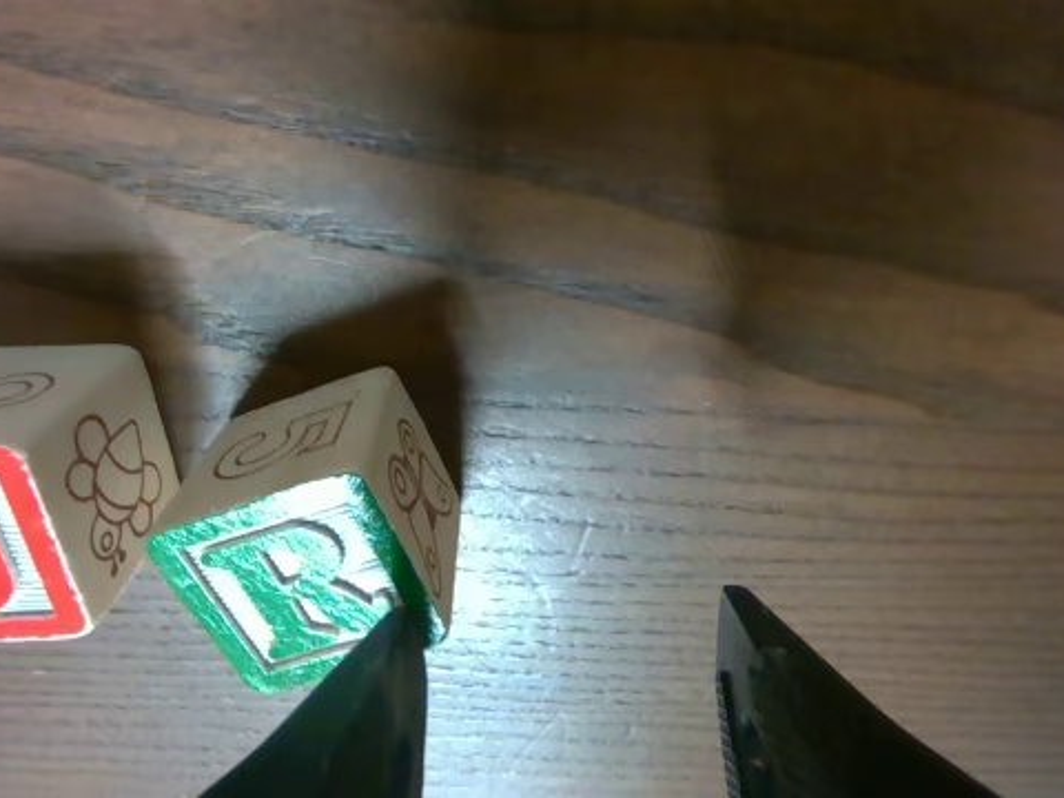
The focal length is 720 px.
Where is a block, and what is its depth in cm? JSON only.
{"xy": [12, 475], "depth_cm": 8.3}
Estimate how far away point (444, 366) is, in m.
0.112
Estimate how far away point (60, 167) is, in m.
0.096
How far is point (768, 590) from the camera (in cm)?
13.4
